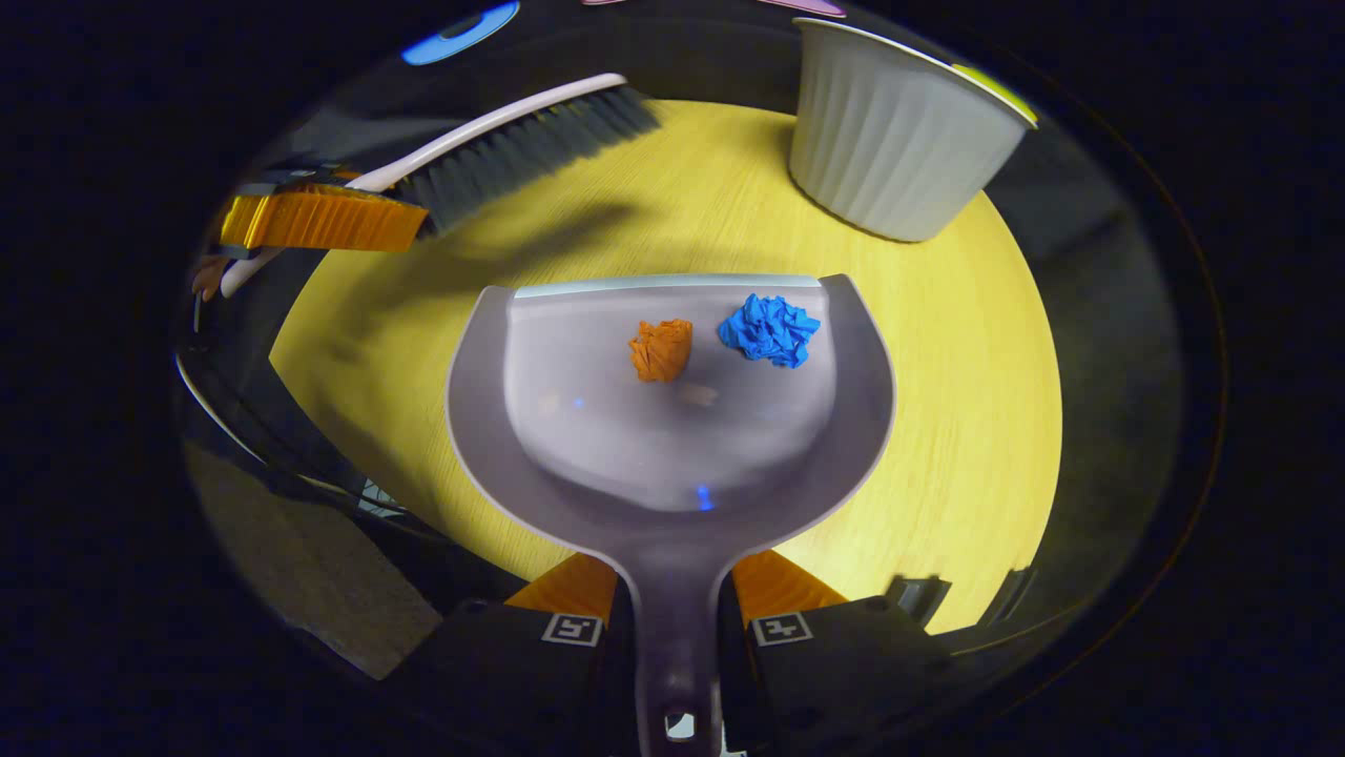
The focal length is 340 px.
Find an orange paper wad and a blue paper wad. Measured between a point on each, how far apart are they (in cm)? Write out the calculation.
Orange paper wad: at (662, 349), depth ≈ 17.6 cm
Blue paper wad: at (770, 328), depth ≈ 16.9 cm
Offset in the image plane ≈ 5.8 cm
Depth offset = 17.6 − 16.9 = 0.7 cm
Total distance = √(offset in the image plane² + depth offset²) = √(5.8² + 0.7²) = 5.8 cm
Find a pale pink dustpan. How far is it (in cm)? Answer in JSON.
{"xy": [673, 443], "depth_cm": 16.8}
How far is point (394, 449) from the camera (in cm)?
20.0
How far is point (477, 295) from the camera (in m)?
0.234
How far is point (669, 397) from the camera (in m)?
0.175
